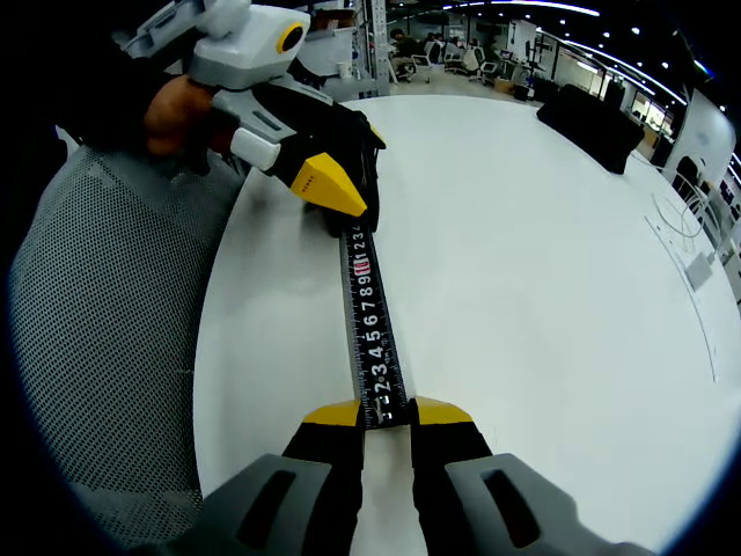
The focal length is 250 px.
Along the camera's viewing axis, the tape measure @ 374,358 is 0.128 m out.
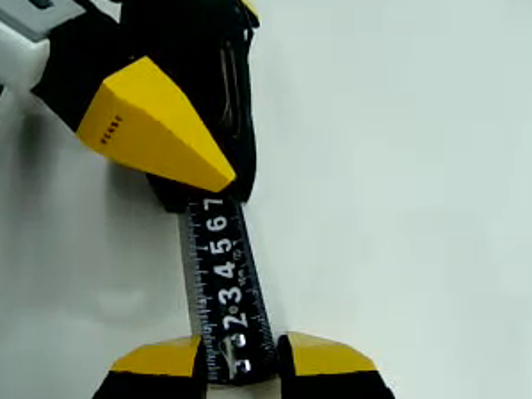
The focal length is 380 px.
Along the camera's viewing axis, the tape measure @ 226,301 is 0.122 m out.
